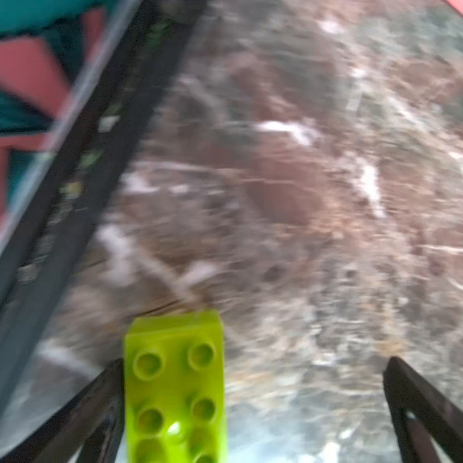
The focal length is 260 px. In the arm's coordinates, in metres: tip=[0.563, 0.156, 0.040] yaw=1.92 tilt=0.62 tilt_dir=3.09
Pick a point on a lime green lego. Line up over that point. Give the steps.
Lime green lego: pixel (174, 348)
Spot straight below the gripper: (241, 354)
Error right in the picture ≈ -0.028 m
Error up in the picture ≈ 0.012 m
Picture right, in the arm's axes = (cos(yaw), sin(yaw)) = (cos(1.92), sin(1.92)) = (-0.342, 0.940)
Picture up, in the arm's axes = (-sin(yaw), cos(yaw)) = (-0.940, -0.342)
Move = error right · picture right + error up · picture up = -0.028 · (-0.342, 0.940) + 0.012 · (-0.940, -0.342) = (-0.002, -0.030) m
New position = tip + move = (0.563, 0.156) + (-0.002, -0.030) = (0.561, 0.126) m
Length of the move = √((-0.002)² + (-0.030)²) = 0.030 m
Lined up to begin with (within 0.02 m)? 0.030 ≥ 0.02, so no
